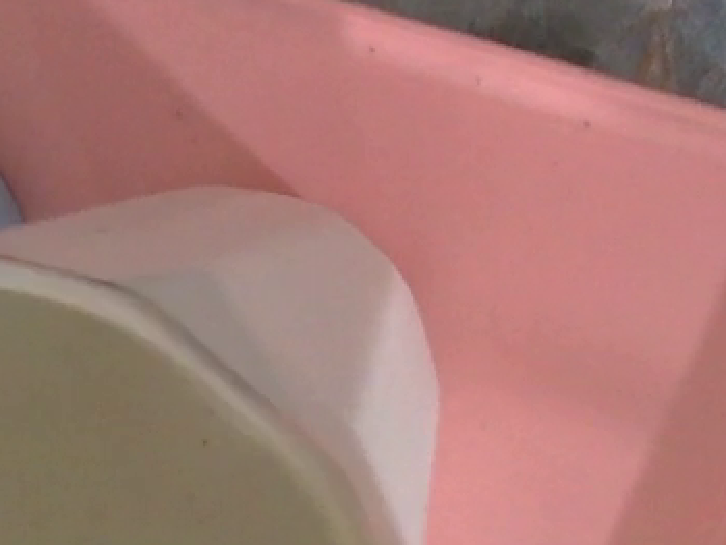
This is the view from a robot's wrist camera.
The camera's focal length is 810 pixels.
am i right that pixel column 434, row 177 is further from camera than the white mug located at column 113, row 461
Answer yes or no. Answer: Yes
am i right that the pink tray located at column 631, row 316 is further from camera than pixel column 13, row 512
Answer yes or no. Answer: Yes
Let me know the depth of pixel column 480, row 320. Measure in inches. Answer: Around 7.2 in
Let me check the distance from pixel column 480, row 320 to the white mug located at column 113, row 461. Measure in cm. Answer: Around 8.9 cm
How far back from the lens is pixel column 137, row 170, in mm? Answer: Around 189 mm
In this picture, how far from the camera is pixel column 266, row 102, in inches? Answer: Around 7.1 in
